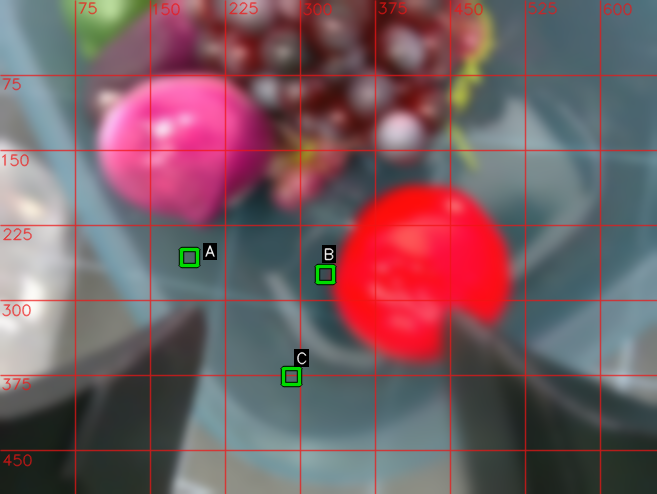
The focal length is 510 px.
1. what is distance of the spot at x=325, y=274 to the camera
10.9 inches
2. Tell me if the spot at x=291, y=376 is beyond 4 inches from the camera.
yes
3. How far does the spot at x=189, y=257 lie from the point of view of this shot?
11.7 inches
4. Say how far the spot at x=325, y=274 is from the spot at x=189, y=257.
3.3 inches
